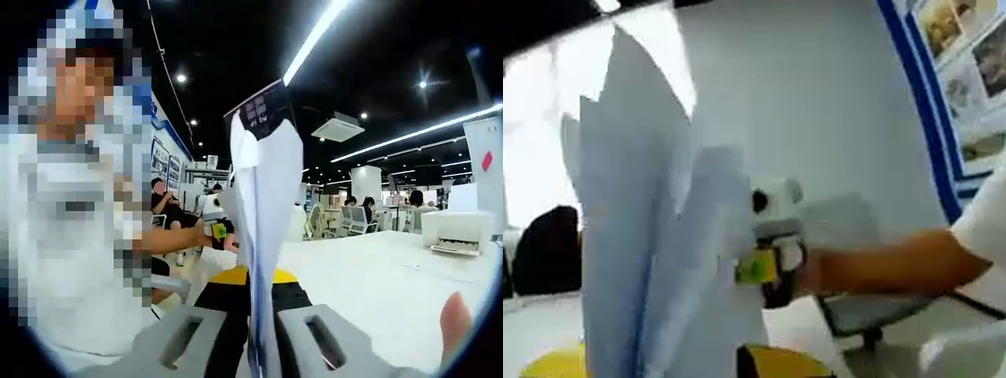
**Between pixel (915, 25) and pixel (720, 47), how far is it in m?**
1.47

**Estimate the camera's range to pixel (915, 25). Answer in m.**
2.16

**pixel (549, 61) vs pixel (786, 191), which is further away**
pixel (549, 61)

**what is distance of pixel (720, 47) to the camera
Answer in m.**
2.66

